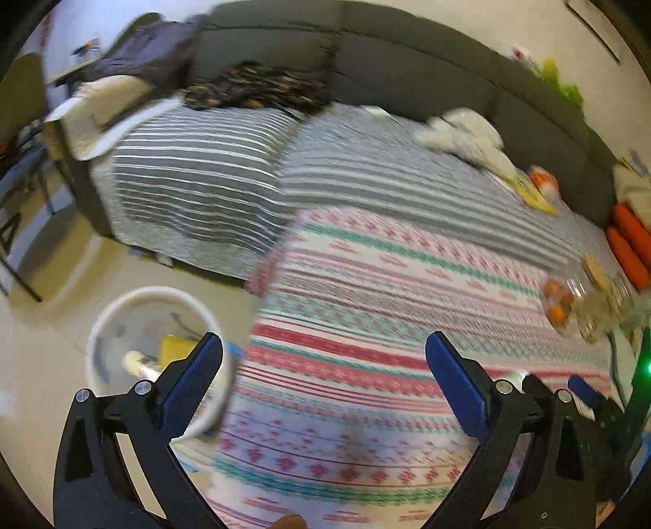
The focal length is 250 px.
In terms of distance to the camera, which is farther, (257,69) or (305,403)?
(257,69)

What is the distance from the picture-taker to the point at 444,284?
1.080ft

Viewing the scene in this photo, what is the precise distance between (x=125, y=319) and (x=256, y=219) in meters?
0.28

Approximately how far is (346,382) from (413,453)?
105 mm

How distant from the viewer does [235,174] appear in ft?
1.29

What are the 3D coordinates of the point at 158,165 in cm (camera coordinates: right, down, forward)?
(-33.5, -20.3, 39.2)

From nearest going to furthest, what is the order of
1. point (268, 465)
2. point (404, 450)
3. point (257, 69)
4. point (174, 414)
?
1. point (174, 414)
2. point (268, 465)
3. point (404, 450)
4. point (257, 69)

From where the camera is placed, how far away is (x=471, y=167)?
1.624 ft

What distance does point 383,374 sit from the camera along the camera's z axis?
239 millimetres

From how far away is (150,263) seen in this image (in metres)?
0.64

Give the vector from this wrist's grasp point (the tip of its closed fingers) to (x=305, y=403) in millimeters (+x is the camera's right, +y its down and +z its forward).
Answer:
(-18, 93, 79)

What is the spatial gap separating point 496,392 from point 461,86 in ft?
3.07

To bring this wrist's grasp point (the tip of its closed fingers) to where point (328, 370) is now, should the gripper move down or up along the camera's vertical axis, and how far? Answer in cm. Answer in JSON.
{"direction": "down", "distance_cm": 6.7}

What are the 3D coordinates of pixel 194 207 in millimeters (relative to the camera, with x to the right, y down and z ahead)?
(-260, -118, 440)

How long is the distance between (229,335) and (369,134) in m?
0.57

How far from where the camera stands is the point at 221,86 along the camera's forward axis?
0.56 metres

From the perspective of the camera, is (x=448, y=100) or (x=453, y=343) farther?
(x=448, y=100)

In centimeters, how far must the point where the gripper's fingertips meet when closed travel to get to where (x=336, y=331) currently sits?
13.8

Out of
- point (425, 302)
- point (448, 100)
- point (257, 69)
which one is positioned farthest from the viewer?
point (448, 100)

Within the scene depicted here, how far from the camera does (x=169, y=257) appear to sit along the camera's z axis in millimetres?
609

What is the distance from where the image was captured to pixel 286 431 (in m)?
0.19

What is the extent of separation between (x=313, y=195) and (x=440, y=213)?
217 millimetres

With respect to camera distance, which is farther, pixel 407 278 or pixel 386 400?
pixel 407 278

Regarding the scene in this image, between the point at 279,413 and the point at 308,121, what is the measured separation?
2.096ft

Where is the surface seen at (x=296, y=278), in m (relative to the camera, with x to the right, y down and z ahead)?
(-0.036, 0.014, 0.301)

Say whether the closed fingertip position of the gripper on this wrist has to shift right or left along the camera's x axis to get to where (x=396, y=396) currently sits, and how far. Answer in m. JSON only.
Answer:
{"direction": "right", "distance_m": 0.073}

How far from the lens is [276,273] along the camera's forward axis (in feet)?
1.03
